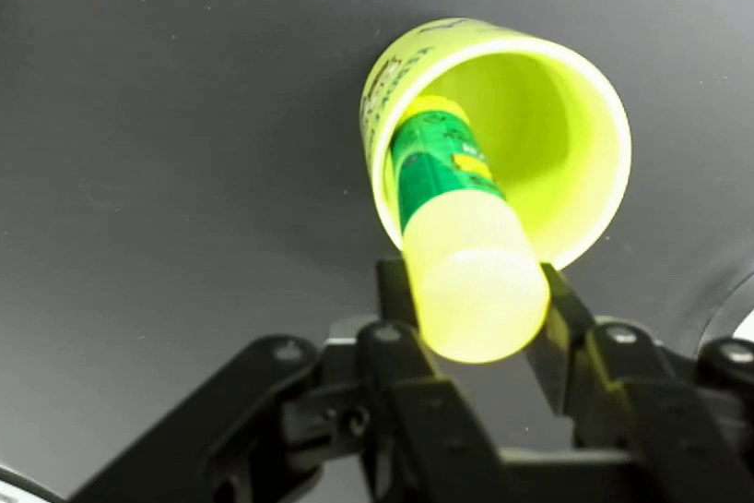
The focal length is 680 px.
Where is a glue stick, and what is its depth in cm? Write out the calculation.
Location: (477, 278)
Opposite edges: (403, 240), (515, 215)
Size in the image = √((515 − 403)² + (240 − 215)²) = 115 px
Actual size ≈ 2.7 cm
Depth = focal length × actual size / size in the image = 680 × 2.7 / 115 = 16.0 cm
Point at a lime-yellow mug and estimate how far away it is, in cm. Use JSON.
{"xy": [534, 93], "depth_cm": 27.7}
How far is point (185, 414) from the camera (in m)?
0.102
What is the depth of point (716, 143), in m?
0.325
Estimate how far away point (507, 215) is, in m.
0.161
